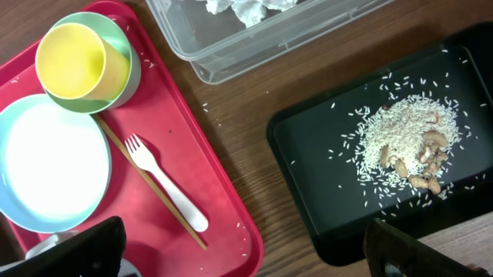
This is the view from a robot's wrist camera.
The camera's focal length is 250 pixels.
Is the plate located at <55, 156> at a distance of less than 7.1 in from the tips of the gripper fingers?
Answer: No
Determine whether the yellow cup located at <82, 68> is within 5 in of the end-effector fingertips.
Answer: No
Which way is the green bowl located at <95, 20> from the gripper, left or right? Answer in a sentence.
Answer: Compared with the jaws, the green bowl located at <95, 20> is off to the left.
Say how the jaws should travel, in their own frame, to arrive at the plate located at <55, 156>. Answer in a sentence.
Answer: In gripper coordinates, the offset from the fingertips to the plate located at <55, 156> is 10.3 in left, 3.7 in down and 8.9 in forward.
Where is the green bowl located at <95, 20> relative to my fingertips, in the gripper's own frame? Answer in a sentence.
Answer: The TCP reaches the green bowl located at <95, 20> after a tool-frame translation of 6.9 in left, 3.0 in up and 9.6 in forward.
